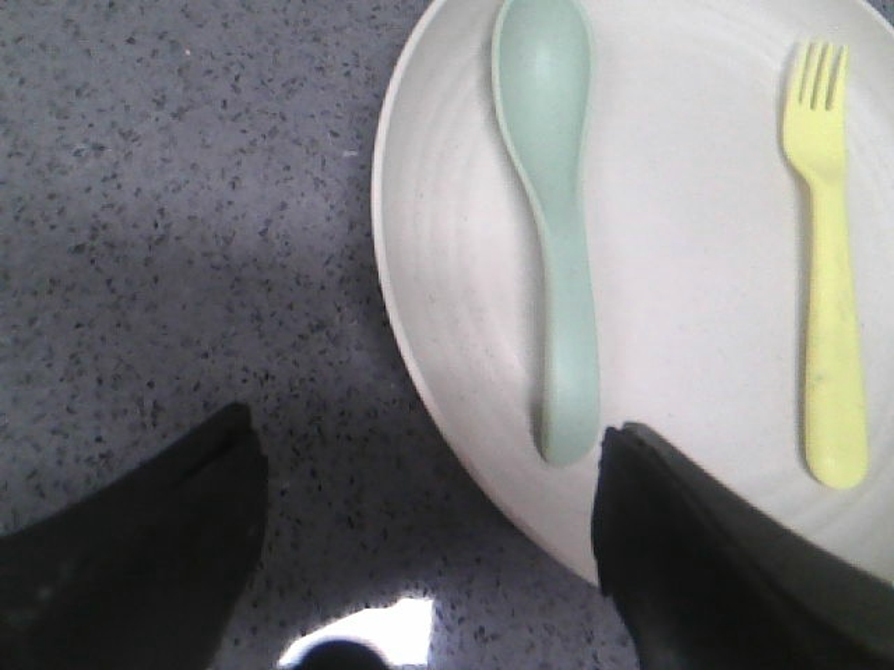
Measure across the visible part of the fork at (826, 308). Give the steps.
True size ≈ 16.0 cm
Edge pixels: (813, 42), (835, 487)
Apparent size = sqrt((835 - 813)^2 + (487 - 42)^2) = 446 px
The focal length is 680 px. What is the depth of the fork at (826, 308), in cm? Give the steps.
Depth = focal length * true size / apparent size = 680 * 16.0 / 446 = 24.4 cm
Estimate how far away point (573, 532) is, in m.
0.192
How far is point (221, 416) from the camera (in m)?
0.104
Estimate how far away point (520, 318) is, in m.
0.218
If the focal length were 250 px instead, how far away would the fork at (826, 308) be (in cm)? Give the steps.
Depth = focal length * true size / apparent size = 250 * 16.0 / 446 = 9.0 cm
